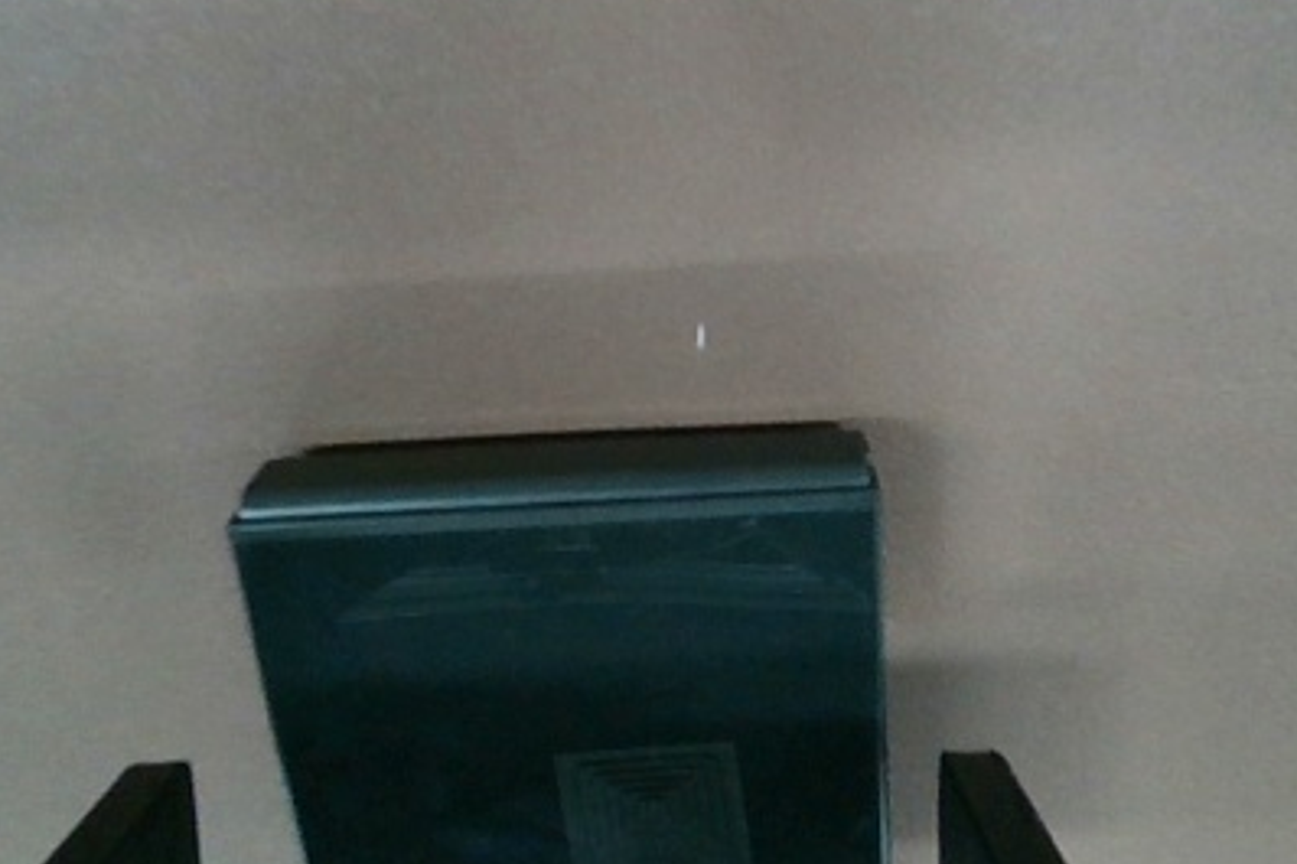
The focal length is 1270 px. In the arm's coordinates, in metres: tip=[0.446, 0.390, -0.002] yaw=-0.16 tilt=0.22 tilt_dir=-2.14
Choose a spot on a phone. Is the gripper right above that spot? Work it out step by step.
Phone: at (565, 758)
Where the gripper would land: (570, 780)
Offset right in the picture ≈ 0.002 m
Offset up in the picture ≈ 0.018 m
Picture right, in the arm's axes = (cos(yaw), sin(yaw)) = (cos(-0.16), sin(-0.16)) = (0.987, -0.159)
Picture up, in the arm's axes = (-sin(yaw), cos(yaw)) = (0.159, 0.987)
Move = offset right × picture right + offset up × picture up = 0.002 × (0.987, -0.159) + 0.018 × (0.159, 0.987) = (0.005, 0.017) m
New position = tip + move = (0.446, 0.390) + (0.005, 0.017) = (0.451, 0.407) m
Length of the move = √(0.005² + 0.017²) = 0.018 m
Lined up (within 0.02 m)? 0.018 < 0.02, so yes
